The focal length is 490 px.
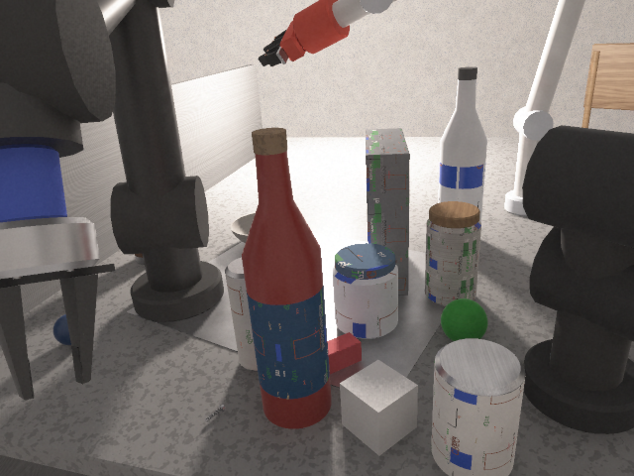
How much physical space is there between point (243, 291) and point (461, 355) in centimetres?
24.3

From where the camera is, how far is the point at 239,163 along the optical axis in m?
1.662

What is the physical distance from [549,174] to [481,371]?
172 mm

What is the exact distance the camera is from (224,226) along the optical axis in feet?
3.409

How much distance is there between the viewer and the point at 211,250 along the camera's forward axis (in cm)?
93.2

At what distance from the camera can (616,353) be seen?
464mm

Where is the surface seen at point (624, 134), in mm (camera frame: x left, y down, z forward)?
(-245, -82, 390)

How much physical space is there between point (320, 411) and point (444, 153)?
49.2cm

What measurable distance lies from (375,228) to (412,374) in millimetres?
213

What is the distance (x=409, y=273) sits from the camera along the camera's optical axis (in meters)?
0.796

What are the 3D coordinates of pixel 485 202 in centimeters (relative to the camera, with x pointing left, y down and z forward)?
(-36.8, -7.7, 106.6)

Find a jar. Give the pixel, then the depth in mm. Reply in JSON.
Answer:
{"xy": [452, 252], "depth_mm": 656}

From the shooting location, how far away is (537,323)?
2.129ft

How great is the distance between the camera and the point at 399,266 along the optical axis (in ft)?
2.347

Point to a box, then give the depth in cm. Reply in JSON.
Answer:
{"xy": [388, 195], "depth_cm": 67.3}

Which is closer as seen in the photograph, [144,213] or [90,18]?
[90,18]

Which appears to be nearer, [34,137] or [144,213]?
[34,137]

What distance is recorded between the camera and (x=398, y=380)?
1.590ft

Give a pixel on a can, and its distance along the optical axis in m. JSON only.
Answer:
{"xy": [475, 408], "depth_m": 0.395}

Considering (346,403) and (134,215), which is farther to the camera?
(134,215)

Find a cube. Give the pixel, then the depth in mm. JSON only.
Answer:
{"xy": [378, 406], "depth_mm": 454}
